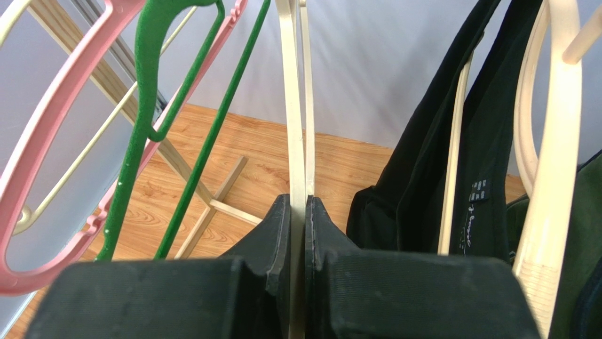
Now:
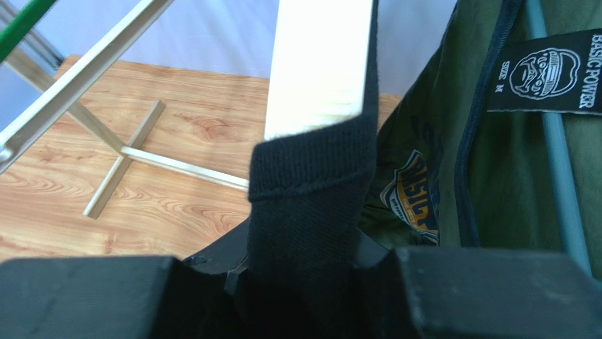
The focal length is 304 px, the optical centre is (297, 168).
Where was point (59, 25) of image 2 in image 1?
[170, 79]
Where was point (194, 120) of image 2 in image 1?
[275, 172]
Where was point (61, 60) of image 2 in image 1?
[163, 104]
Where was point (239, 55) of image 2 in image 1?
[323, 117]
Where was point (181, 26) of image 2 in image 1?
[275, 90]
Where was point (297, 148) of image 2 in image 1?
moved
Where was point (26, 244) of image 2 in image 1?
hidden
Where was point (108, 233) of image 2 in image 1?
hidden
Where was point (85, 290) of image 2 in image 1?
on the gripper
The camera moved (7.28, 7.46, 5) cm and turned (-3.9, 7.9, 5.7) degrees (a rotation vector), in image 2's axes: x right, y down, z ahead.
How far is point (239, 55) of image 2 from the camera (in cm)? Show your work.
Match in image 1: (323, 117)
Lens distortion: small
Corrected for the turn = (323, 117) rotated by (3.9, -7.9, -5.7) degrees = (275, 95)
Parallax in y = 95 − 55 = 40 px
Pixels from centre = 95 − 168 = -73 px
Depth = (focal length × move down − pixels from centre × move ahead) ÷ parallax = (304 × 7.46 − (-73) × 5) ÷ 40 = (2267.84 − (-365)) ÷ 40 = 2632.84 ÷ 40 = 65.8 cm
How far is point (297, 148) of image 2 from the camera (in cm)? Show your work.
Match in image 1: it moved, so can't triangulate
Depth ≈ 6.1 cm
